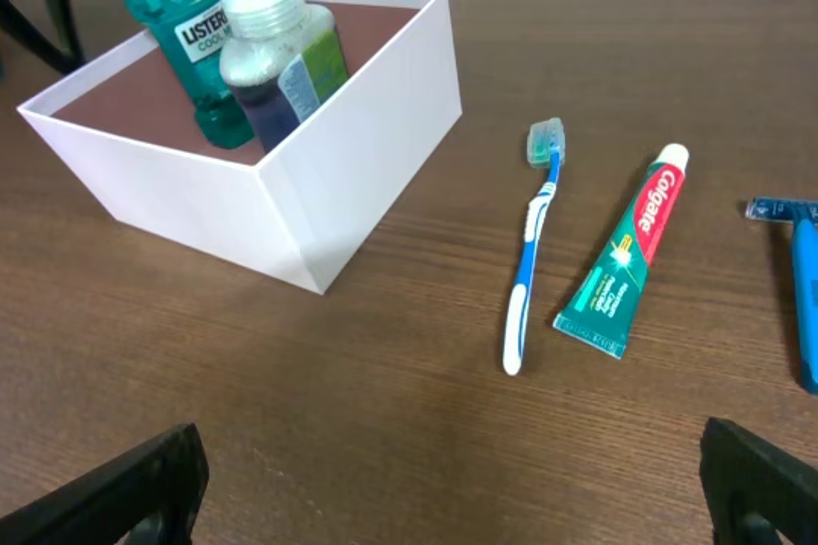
The gripper must shift which way to line up with the toothbrush at (547, 138), left or right? Reply in plain English.
Measured against the claw, the toothbrush at (547, 138) lies right.
Are my fingertips within 7 inches of the teal bottle at (188, 23)?
no
Forward gap along the approach axis between gripper tips and the toothbrush at (547, 138)? A rough figure will do. Reply in plain English.
The remaining forward travel before the fingers are even with the toothbrush at (547, 138) is 10 inches.
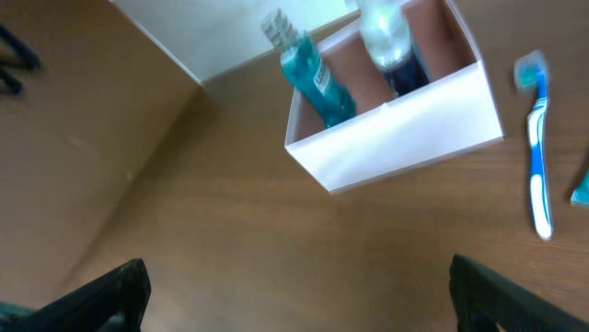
The gripper must shift which way to line up with the teal bottle at (306, 69), left or right? Reply in plain English.
Measured against the claw, the teal bottle at (306, 69) lies right.
Are my fingertips within 7 inches of the toothbrush at (530, 72)?
no
Forward gap along the approach axis between gripper tips and the teal bottle at (306, 69)? A rough figure will do. Reply in plain English.
The remaining forward travel before the fingers are even with the teal bottle at (306, 69) is 12 inches.
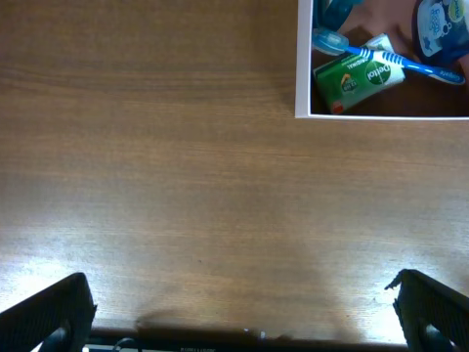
The gripper must shift which way to line up with the toothbrush at (330, 43), left or right? Reply in plain English.
Measured against the claw, the toothbrush at (330, 43) lies right.
Forward gap along the approach axis between gripper tips and the toothbrush at (330, 43)? A rough figure will do. Reply in plain English.
The remaining forward travel before the fingers are even with the toothbrush at (330, 43) is 11 inches.
